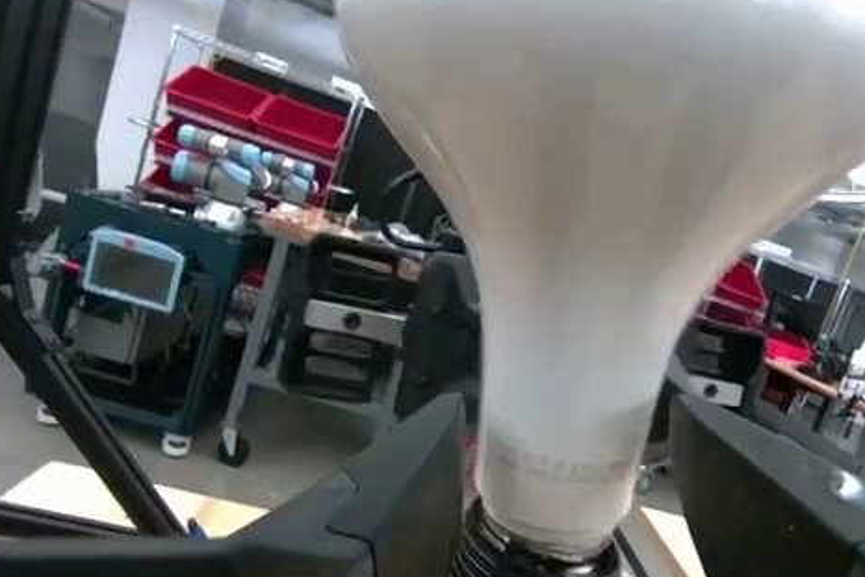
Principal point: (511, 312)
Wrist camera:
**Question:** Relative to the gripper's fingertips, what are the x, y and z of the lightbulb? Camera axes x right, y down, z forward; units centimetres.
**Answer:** 0.5, -4.5, -2.7

